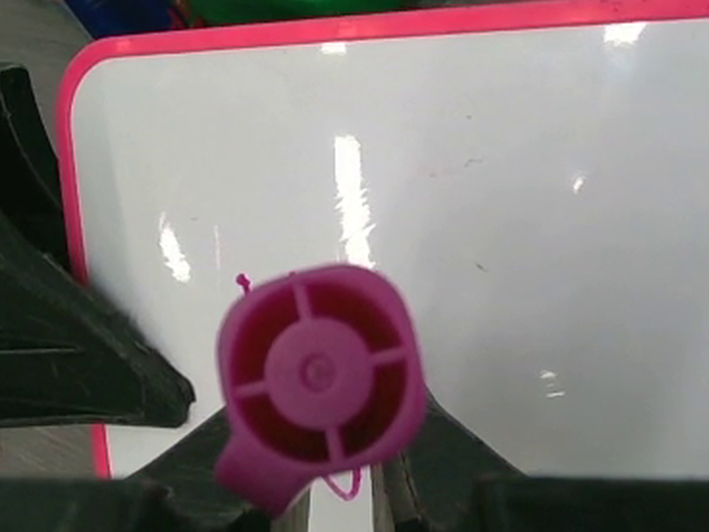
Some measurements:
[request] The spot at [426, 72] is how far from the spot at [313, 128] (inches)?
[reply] Close to 1.3 inches.
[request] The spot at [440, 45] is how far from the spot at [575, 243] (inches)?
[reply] Close to 2.1 inches.
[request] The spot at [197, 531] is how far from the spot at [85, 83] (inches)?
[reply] Close to 8.2 inches.
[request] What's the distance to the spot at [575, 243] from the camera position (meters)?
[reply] 0.168 meters from the camera.
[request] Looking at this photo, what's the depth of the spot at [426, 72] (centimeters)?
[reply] It's 17.4 centimeters away.
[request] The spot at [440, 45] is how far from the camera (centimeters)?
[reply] 17.1 centimeters or so.
